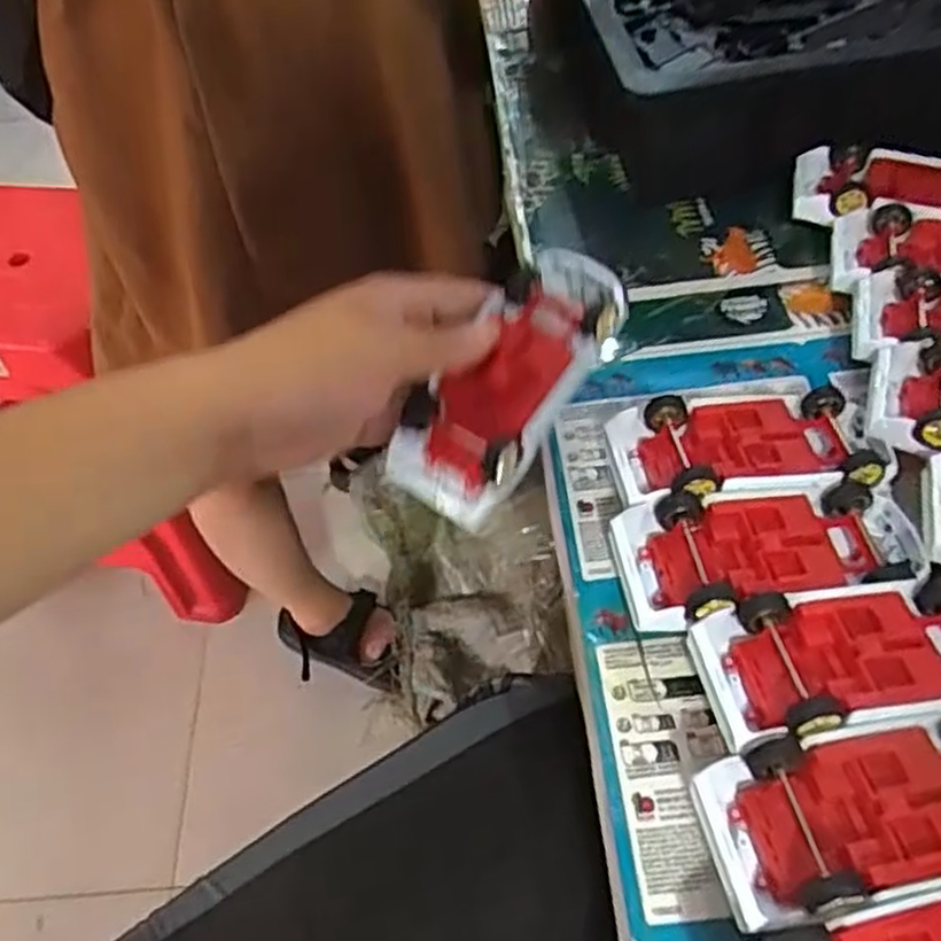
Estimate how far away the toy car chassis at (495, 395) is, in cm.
39.4
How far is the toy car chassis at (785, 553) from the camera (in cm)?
37.4
